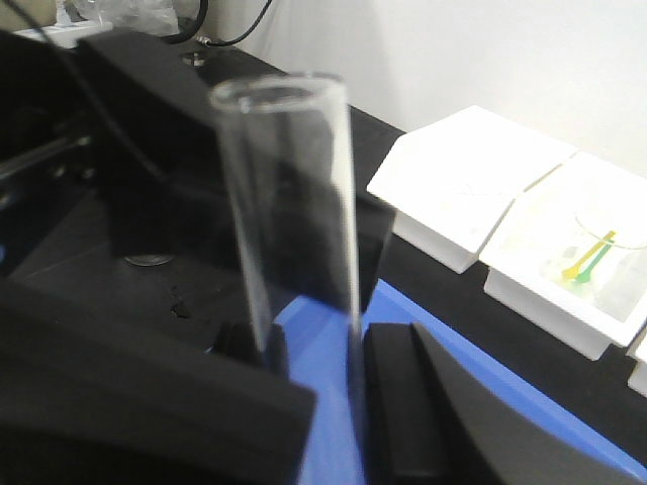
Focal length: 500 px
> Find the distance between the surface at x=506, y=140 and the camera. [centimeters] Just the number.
70.9
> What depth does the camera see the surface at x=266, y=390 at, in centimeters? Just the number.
6.2
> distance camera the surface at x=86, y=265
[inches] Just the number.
20.6
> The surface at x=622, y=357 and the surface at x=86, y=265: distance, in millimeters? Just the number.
562
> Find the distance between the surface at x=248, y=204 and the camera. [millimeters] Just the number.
89
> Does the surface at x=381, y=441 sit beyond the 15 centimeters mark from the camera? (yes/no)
no
